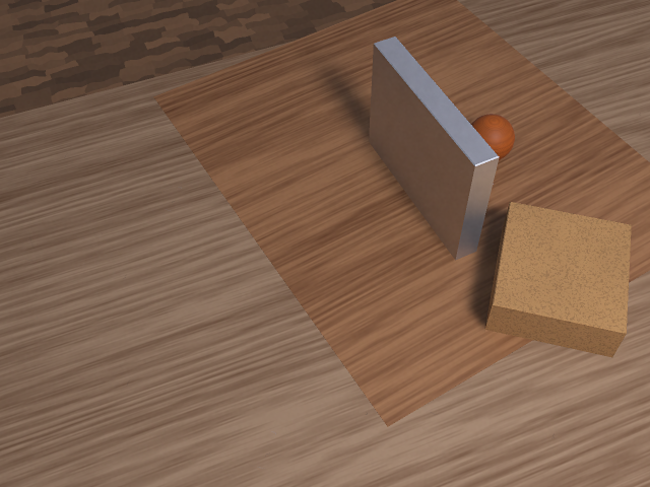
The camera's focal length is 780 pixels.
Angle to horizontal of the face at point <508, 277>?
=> 0 deg
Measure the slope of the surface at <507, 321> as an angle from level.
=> 90 deg
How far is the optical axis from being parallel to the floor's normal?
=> 37 deg
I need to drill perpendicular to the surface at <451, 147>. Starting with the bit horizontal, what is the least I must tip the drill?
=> 1 deg
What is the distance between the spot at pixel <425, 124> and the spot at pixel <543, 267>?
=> 143 millimetres
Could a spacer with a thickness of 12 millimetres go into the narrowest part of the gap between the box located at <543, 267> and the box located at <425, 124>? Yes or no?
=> yes
